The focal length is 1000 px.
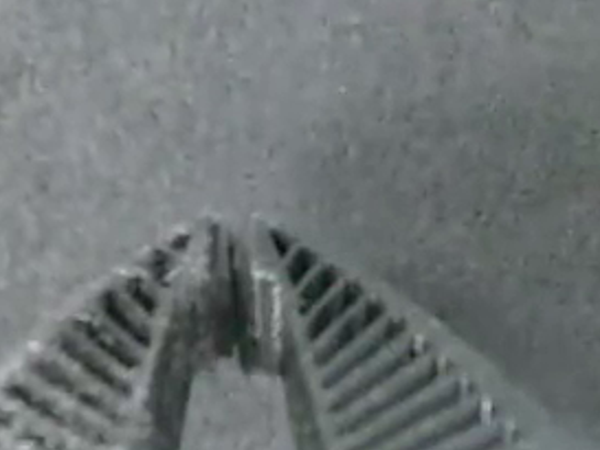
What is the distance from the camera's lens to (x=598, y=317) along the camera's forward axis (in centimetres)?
14.9

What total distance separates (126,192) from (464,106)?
2.08 inches

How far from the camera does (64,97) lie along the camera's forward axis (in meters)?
0.152

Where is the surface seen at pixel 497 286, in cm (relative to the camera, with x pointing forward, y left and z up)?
(14.9, -2.9, -0.9)

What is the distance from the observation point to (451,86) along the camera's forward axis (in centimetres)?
14.9

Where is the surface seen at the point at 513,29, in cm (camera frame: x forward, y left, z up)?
(14.8, -3.2, 2.9)

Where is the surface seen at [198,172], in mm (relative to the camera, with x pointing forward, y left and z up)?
(151, 15, 8)

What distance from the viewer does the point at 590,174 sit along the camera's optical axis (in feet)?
0.485

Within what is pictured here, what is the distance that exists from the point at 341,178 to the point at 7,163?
0.051m

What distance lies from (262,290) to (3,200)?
53 mm

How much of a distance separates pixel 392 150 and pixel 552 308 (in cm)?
3.3

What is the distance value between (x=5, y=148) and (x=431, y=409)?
84mm

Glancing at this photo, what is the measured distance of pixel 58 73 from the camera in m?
0.152

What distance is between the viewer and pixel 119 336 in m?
0.108

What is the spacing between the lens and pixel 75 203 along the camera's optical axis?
0.153 meters

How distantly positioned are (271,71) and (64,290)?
4.5 centimetres

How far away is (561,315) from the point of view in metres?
0.149

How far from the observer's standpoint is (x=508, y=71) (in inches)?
5.83
